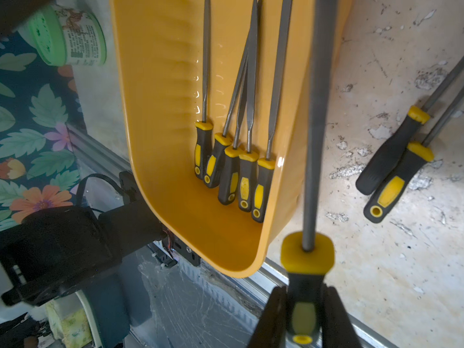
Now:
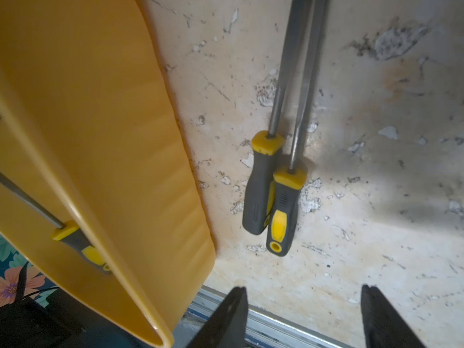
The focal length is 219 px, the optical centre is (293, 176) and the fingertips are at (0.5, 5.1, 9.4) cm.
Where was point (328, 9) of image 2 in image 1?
out of view
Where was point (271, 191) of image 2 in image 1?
[399, 158]
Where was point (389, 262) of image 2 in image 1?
out of view
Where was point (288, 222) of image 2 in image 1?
[401, 190]
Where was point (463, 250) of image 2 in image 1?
out of view
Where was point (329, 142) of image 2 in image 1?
out of view
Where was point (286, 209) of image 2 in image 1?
[406, 177]
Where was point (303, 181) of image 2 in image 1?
[433, 156]
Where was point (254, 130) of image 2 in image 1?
[399, 106]
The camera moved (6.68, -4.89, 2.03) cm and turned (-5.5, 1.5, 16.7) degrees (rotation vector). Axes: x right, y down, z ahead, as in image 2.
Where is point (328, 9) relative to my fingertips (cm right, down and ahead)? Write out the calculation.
In image 1: out of view, so can't triangulate
Depth by eye ≈ 7.8 cm
Right of the camera ≈ 1.2 cm
Down from the camera ≈ -5.6 cm
Offset = (right, down, depth) − fingertips = (1.2, -5.6, 7.8) − (0.5, 5.1, 9.4) = (0.7, -10.7, -1.6) cm
Between the fingers? no
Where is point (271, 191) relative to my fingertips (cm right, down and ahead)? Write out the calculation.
In image 1: (399, 158)
Lens distortion: small
With the camera's turn undone = (399, 158) rotated by (5.5, -1.5, -16.7) degrees = (381, 108)
Disparity in x = 381 − 271 = 110 px
Pixels from centre = 381 − 293 = 88 px
Depth = (focal length × move right − pixels from centre × move ahead) ÷ disparity = (219 × 6.68 − 88 × 2.03) ÷ 110 = (1462.92 − 178.64) ÷ 110 = 1284.28 ÷ 110 = 11.7 cm
Right of the camera = (x − centre x) × depth ÷ focal length = (271 − 293) × 11.7 ÷ 219 = -1.2 cm
Down from the camera = (y − centre y) × depth ÷ focal length = (191 − 176) × 11.7 ÷ 219 = 0.8 cm
Offset = (right, down, depth) − fingertips = (-1.2, 0.8, 11.7) − (0.5, 5.1, 9.4) = (-1.7, -4.3, 2.3) cm
Between the fingers? no
